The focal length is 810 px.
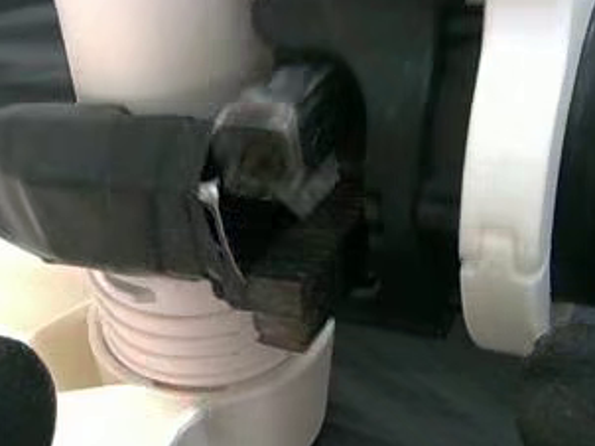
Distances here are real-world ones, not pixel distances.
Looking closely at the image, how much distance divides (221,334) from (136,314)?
0.017 meters

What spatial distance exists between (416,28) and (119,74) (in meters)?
0.056

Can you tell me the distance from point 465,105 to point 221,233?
3.4 centimetres

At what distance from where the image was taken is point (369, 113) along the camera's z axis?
10.4 cm

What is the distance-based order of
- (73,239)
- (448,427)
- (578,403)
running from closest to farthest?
(578,403) < (73,239) < (448,427)

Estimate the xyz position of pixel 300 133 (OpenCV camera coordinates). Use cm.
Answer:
(0.0, -1.0, 9.7)

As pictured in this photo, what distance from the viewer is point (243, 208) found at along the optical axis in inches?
4.14

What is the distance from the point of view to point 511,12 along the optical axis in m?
0.093

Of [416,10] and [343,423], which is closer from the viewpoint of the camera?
[416,10]

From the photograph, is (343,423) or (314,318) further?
(343,423)

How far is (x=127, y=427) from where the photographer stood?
0.511 feet

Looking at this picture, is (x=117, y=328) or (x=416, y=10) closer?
(x=416, y=10)

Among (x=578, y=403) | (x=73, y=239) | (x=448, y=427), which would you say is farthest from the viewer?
(x=448, y=427)

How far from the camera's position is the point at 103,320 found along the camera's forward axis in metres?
0.164

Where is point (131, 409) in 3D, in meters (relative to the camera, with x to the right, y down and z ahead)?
(-0.034, 0.038, 0.160)

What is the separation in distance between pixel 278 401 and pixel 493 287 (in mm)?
80

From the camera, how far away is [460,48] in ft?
0.329

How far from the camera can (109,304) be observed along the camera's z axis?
0.509 ft

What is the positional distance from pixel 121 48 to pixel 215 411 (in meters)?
0.074

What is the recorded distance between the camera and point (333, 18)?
10.6 centimetres

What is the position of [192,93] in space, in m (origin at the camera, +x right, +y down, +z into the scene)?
(-0.018, -0.021, 0.135)

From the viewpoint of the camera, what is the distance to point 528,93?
0.304 ft

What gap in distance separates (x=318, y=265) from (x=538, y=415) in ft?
0.107
